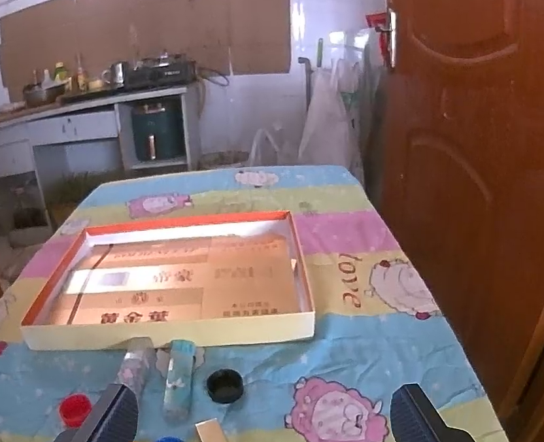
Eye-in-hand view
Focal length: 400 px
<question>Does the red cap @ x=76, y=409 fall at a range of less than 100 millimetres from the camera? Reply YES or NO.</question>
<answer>NO</answer>
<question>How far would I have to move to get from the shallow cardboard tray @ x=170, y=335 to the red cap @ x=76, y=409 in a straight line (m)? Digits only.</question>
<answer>0.113</answer>
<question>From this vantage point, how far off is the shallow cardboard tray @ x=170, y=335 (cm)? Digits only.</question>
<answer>35.7</answer>
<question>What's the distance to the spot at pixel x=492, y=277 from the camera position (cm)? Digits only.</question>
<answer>69.3</answer>
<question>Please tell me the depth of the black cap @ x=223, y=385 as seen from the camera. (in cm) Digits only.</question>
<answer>31.4</answer>
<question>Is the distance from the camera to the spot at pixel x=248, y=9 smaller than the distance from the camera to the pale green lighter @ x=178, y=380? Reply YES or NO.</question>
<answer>NO</answer>
